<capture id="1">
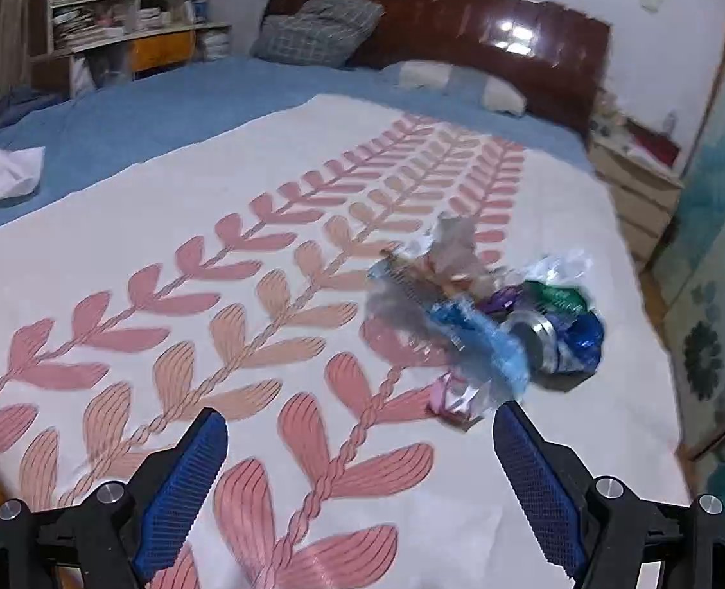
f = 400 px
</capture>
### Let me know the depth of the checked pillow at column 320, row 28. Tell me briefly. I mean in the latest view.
Maybe 1449mm.

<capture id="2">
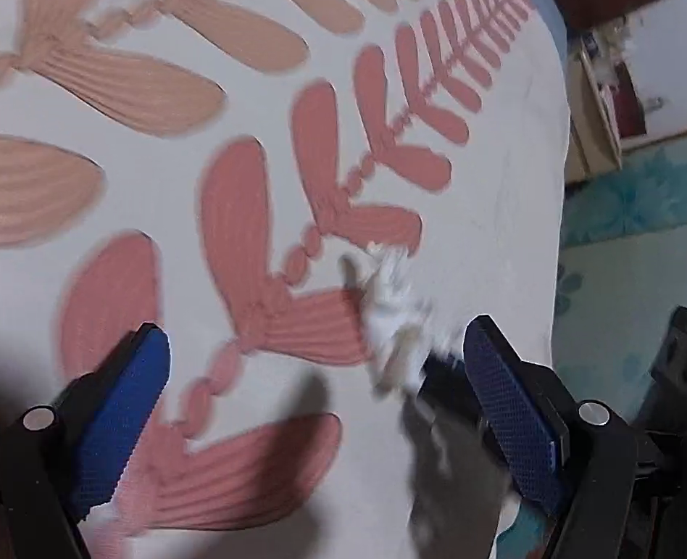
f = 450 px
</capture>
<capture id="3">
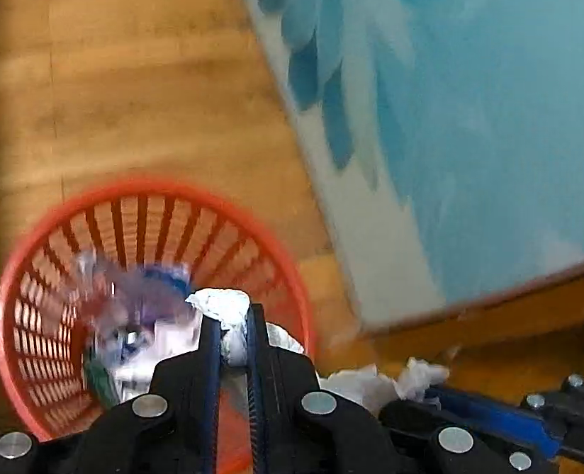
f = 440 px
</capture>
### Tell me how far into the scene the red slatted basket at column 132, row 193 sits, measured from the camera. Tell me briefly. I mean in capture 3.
About 356mm.

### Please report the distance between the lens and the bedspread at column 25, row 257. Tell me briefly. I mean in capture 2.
90mm from the camera.

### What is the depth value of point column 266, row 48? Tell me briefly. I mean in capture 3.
Roughly 747mm from the viewpoint.

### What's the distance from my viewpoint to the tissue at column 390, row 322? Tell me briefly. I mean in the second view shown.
187mm or so.

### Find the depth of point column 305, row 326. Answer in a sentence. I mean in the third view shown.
The depth is 363mm.

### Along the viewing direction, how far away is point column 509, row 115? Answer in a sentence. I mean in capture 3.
The depth is 348mm.

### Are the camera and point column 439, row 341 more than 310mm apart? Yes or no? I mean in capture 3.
yes

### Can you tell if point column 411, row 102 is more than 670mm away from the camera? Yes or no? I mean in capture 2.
no

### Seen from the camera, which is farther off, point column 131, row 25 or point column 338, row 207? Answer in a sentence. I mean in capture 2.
It would be point column 338, row 207.

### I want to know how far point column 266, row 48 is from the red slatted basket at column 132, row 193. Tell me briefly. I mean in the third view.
Best guess: 507mm.

